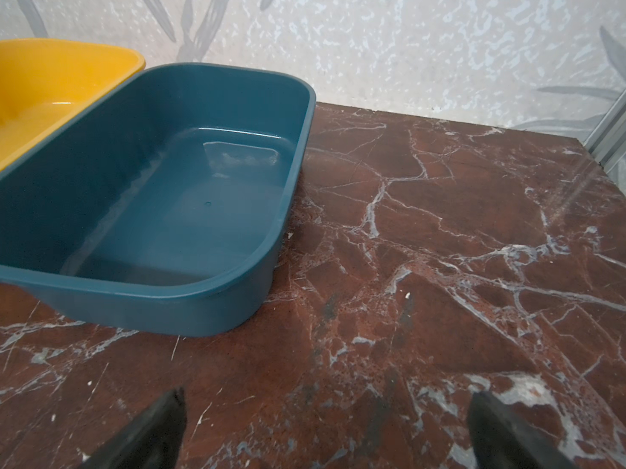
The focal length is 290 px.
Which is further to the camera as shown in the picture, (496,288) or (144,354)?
(496,288)

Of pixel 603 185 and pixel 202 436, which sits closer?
pixel 202 436

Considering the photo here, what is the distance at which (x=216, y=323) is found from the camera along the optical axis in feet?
0.528

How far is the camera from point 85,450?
14.3 cm

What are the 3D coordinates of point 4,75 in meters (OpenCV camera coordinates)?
(-0.311, -0.151, 0.306)

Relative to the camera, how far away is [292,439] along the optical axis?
14.8cm

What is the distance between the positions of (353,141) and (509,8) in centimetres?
22.5

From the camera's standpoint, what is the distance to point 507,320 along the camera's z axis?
0.647 ft

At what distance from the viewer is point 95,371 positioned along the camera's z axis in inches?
6.56

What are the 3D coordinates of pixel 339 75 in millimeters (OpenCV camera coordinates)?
(38, -206, 401)

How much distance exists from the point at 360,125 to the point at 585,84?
0.287m

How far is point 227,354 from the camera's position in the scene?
6.88 inches

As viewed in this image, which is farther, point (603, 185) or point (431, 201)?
point (603, 185)

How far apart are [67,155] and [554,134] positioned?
0.547 m

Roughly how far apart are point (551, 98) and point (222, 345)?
1.567ft

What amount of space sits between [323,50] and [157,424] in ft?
1.368

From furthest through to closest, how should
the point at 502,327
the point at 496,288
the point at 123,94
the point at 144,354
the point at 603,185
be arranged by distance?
the point at 603,185, the point at 123,94, the point at 496,288, the point at 502,327, the point at 144,354

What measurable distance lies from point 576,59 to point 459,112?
0.436ft

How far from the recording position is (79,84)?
332mm

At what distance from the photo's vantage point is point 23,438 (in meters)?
0.145

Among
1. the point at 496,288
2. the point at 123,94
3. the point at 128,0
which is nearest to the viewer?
the point at 496,288

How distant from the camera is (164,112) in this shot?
29.0cm

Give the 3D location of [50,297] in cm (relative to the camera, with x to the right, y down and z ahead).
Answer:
(-13.1, 3.0, 14.9)
